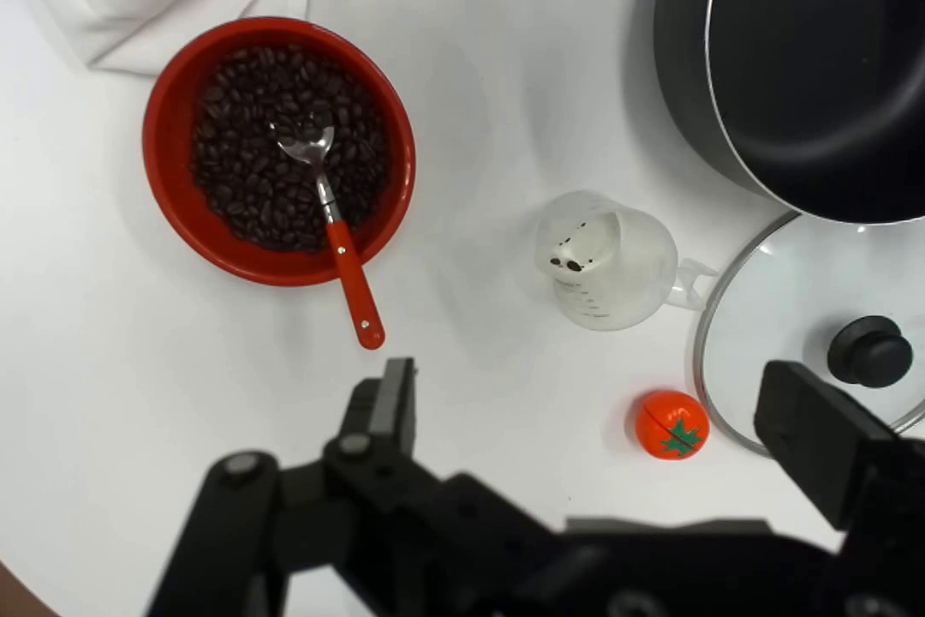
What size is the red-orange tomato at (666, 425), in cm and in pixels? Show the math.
Real span ≈ 5.8 cm
Opposite edges: (635, 425), (708, 425)
Apparent span = 708 - 635 = 73 px
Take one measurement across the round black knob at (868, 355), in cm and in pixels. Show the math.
Real span ≈ 5.5 cm
Opposite edges: (848, 325), (888, 385)
Apparent span = √((888 - 848)² + (385 - 325)²) = 72 px
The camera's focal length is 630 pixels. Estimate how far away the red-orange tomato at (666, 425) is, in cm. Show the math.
Depth = focal length × real span / apparent span = 630 × 5.8 / 73 = 50.1 cm
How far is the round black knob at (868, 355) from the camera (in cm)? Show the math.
Depth = focal length × real span / apparent span = 630 × 5.5 / 72 = 48.1 cm
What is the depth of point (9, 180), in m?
0.437
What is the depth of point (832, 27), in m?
0.444
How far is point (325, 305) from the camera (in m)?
0.490
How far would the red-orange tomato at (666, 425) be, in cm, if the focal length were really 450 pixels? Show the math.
Depth = focal length × real span / apparent span = 450 × 5.8 / 73 = 35.8 cm
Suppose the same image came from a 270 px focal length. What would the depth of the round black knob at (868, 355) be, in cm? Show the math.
Depth = focal length × real span / apparent span = 270 × 5.5 / 72 = 20.6 cm
